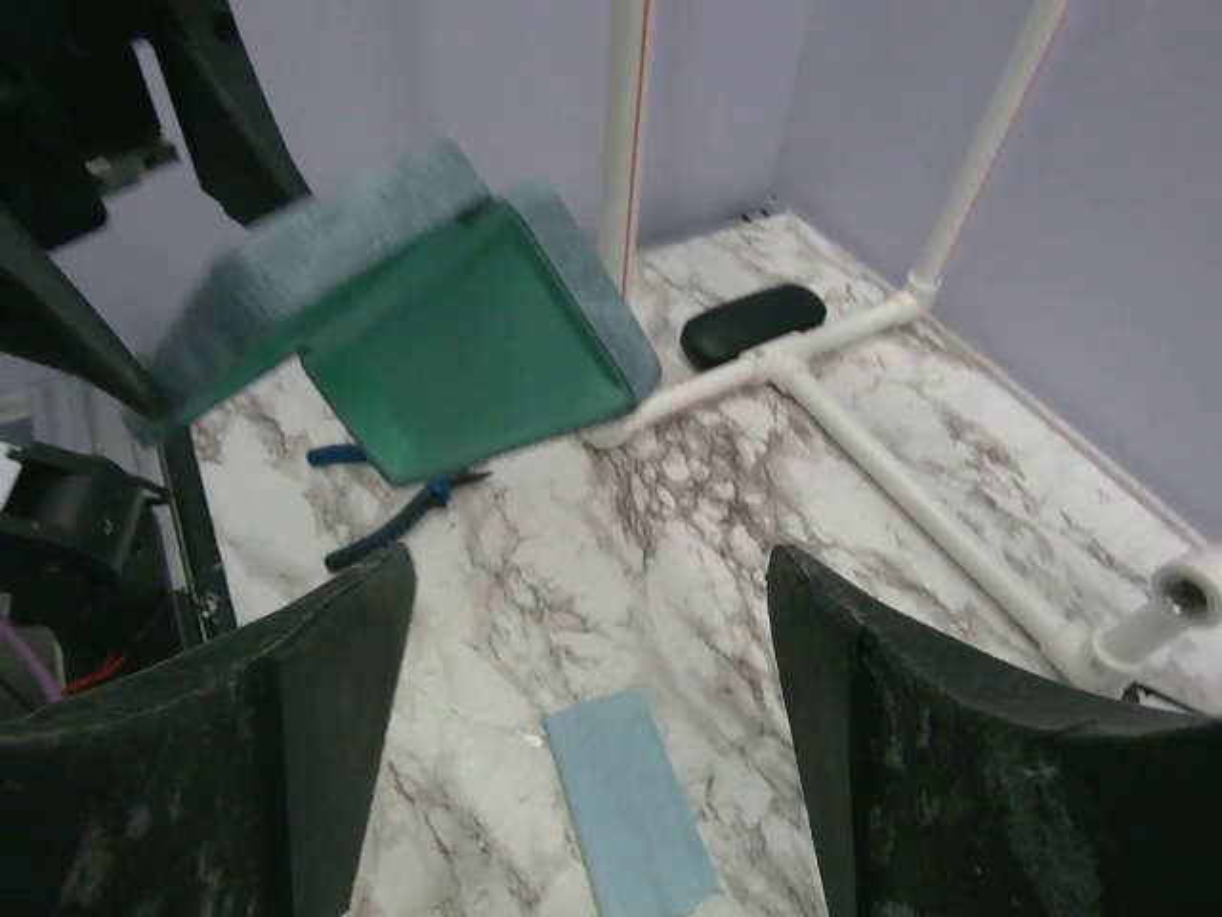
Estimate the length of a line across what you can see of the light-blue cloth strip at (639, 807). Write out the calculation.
Real size ≈ 7.0 cm
Endpoints: (575, 826), (683, 795)
Size in the image = √((683 − 575)² + (826 − 795)²) = 112 px
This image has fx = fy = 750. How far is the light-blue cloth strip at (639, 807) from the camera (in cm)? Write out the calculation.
Distance from the camera = focal length × real size / size in the image = 750 × 7.0 / 112 = 46.9 cm
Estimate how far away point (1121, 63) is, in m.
0.551
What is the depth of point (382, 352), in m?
0.220
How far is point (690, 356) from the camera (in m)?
0.721
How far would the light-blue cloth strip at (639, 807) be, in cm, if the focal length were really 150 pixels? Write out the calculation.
Distance from the camera = focal length × real size / size in the image = 150 × 7.0 / 112 = 9.4 cm
